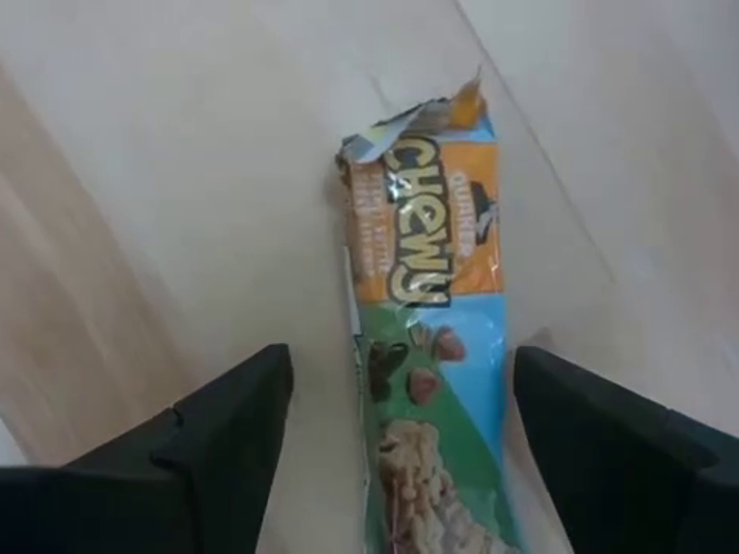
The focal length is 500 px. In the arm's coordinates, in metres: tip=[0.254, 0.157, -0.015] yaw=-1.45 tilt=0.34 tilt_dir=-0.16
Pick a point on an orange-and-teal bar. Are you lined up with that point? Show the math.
Orange-and-teal bar: at (422, 293)
Spot straight below the gripper: (401, 365)
Error right in the image ≈ 0.001 m
Error up in the image ≈ 0.017 m
Image right, in the arm's axes = (cos(yaw), sin(yaw)) = (cos(-1.45), sin(-1.45)) = (0.121, -0.993)
Image up, in the arm's axes = (-sin(yaw), cos(yaw)) = (0.993, 0.121)
Move = error right * image right + error up * image up = 0.001 * (0.121, -0.993) + 0.017 * (0.993, 0.121) = (0.017, 0.001) m
New position = tip + move = (0.254, 0.157) + (0.017, 0.001) = (0.271, 0.158) m
Length of the move = sqrt(0.017^2 + 0.001^2) = 0.017 m
Lined up (within 0.02 m)? 0.017 < 0.02, so yes
